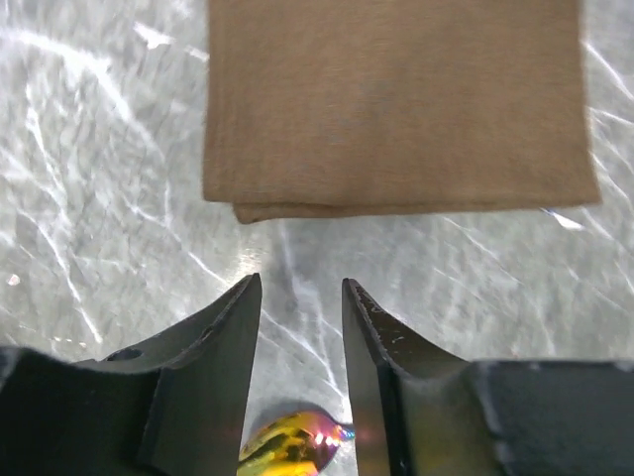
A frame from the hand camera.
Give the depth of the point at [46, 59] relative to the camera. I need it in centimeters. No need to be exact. The camera is 25 centimeters from the point at [46, 59].
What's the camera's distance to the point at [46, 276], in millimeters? 241 millimeters or so.
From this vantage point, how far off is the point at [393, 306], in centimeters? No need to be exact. About 25 centimeters from the camera.
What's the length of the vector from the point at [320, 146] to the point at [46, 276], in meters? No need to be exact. ~0.19 meters
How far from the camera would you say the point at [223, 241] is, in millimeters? Close to 247 millimeters.
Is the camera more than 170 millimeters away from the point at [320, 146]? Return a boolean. true
